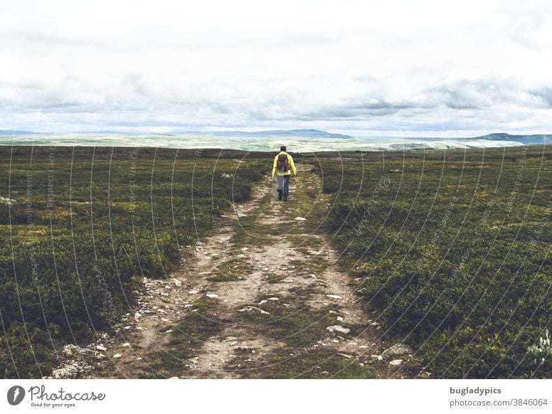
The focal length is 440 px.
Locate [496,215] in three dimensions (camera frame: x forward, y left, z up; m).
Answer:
(21.35, -10.85, -0.40)

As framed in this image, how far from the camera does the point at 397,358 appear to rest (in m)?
8.34

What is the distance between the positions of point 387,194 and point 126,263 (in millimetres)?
19892

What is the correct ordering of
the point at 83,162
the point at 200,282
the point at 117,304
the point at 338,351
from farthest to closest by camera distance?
the point at 83,162
the point at 200,282
the point at 117,304
the point at 338,351

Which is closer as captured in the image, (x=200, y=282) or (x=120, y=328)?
(x=120, y=328)

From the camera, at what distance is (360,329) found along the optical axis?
385 inches

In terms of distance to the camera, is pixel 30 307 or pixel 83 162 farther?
pixel 83 162

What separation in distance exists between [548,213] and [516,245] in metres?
8.82

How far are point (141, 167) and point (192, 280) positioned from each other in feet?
153

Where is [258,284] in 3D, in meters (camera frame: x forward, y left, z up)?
(12.52, 0.50, -2.24)

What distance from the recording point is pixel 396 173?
47.0 metres

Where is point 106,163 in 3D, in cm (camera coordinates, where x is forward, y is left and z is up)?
(6552, 2549, 657)

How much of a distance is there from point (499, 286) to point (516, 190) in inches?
977

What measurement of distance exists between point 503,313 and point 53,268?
11.1 metres

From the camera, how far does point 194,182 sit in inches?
1359

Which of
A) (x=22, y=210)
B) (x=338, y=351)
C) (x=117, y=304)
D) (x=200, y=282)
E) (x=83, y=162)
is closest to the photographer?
(x=338, y=351)

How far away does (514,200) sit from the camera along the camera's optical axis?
26717 mm

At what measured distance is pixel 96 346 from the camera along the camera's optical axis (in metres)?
8.70

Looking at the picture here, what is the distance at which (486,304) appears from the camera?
948 centimetres

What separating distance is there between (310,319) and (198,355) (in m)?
2.84

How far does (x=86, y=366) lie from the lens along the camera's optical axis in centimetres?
793

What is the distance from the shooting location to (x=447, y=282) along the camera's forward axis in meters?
11.1

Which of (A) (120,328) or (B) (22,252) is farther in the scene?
(B) (22,252)
